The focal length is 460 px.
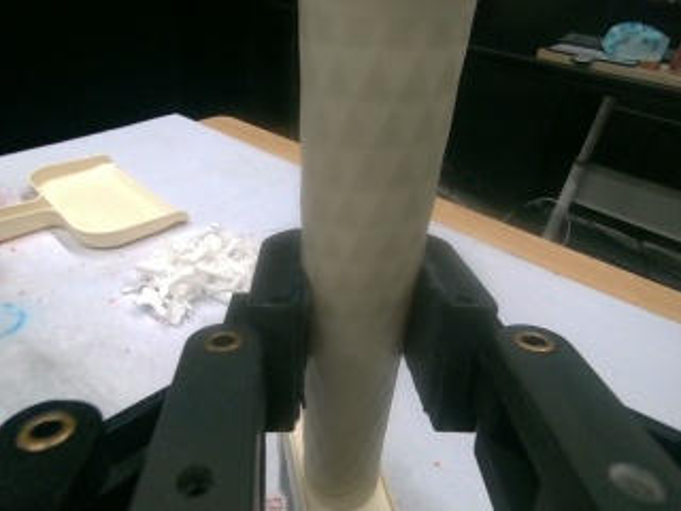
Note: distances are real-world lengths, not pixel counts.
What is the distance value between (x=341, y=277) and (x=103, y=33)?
4.467 ft

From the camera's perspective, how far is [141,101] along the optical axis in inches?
52.95

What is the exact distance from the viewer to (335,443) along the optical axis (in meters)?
0.118

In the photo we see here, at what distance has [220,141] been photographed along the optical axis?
65.6 cm

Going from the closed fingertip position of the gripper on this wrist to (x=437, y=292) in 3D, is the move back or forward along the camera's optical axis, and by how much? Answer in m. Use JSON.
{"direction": "back", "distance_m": 0.032}

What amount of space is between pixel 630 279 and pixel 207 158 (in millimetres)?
514

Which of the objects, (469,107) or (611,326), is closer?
(611,326)

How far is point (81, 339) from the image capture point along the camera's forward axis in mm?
320

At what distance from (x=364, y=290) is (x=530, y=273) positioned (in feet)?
1.370

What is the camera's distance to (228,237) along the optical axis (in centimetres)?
44.6

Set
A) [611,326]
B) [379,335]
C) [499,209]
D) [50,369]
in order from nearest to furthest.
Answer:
1. [379,335]
2. [50,369]
3. [611,326]
4. [499,209]

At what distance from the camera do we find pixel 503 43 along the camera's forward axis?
73.23 inches

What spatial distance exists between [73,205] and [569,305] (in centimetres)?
49.5

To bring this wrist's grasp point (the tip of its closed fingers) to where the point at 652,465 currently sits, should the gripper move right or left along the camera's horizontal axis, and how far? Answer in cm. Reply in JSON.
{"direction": "right", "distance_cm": 3.1}

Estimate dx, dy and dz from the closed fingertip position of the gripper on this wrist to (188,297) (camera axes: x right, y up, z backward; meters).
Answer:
(-0.127, -0.028, -0.259)

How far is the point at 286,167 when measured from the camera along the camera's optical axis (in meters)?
0.605

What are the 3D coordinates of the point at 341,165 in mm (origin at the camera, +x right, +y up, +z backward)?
(0, 14, -70)

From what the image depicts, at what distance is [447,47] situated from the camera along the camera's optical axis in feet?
0.204

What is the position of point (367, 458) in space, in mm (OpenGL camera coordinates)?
(7, -57, -129)

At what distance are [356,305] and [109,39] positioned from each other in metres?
1.376

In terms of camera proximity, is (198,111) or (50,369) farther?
(198,111)

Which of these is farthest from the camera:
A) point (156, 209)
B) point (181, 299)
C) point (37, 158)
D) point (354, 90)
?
point (37, 158)

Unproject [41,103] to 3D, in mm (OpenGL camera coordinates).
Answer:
(-721, 367, -1069)

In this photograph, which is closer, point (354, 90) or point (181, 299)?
point (354, 90)

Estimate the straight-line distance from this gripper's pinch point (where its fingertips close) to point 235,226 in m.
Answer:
0.375

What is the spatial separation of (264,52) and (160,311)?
5.072 feet

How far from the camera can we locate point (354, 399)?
101 millimetres
